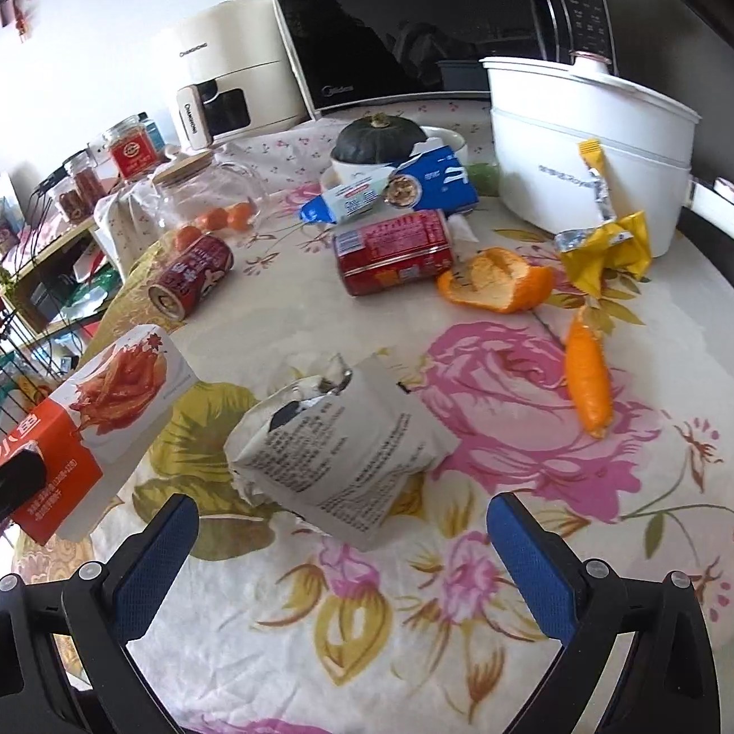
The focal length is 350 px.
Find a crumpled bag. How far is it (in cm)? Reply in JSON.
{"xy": [342, 446], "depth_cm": 13.9}
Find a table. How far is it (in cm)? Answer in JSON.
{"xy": [455, 650], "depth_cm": 11.7}
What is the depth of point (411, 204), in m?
0.25
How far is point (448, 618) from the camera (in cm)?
12.7
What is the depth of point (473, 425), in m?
0.18
